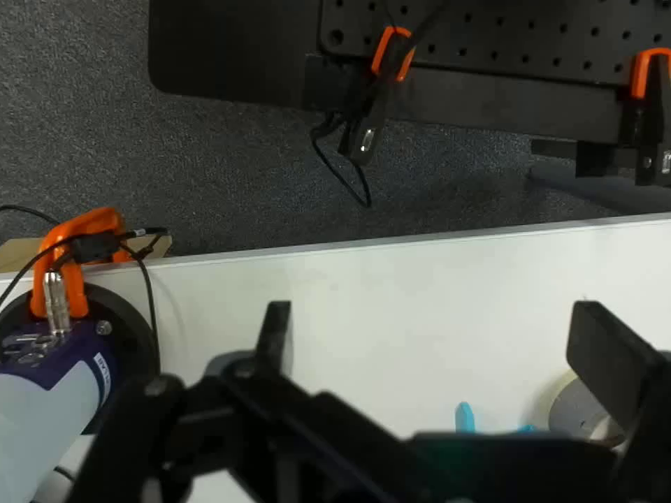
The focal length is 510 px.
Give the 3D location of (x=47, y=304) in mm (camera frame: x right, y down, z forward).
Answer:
(-248, 46, 440)

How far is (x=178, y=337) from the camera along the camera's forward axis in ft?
1.661

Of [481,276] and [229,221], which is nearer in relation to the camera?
[481,276]

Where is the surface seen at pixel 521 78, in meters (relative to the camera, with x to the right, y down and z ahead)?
(0.155, -0.144, 0.430)

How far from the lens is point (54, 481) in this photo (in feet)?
1.803

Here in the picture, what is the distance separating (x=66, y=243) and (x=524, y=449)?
0.441 m

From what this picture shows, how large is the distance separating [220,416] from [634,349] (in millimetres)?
100

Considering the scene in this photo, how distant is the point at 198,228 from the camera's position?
1.246m

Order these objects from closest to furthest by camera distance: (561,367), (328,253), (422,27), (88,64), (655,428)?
1. (655,428)
2. (422,27)
3. (328,253)
4. (561,367)
5. (88,64)

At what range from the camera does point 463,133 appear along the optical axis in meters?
1.203

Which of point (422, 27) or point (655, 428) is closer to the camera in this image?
point (655, 428)

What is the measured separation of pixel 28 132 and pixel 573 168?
4.009 ft

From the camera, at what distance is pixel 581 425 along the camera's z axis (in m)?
0.449

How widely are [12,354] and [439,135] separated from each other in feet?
3.292

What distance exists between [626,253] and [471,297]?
15.0cm

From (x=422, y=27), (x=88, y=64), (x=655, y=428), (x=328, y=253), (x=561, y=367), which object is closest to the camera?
(x=655, y=428)

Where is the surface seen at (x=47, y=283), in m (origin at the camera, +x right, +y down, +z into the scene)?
(-0.245, 0.028, 0.434)

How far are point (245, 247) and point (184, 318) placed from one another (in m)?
0.773

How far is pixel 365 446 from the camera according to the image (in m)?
0.085

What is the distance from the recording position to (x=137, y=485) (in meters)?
0.082

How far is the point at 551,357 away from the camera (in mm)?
515

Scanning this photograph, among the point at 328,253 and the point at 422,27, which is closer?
the point at 422,27

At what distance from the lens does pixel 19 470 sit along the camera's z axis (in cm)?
33.1
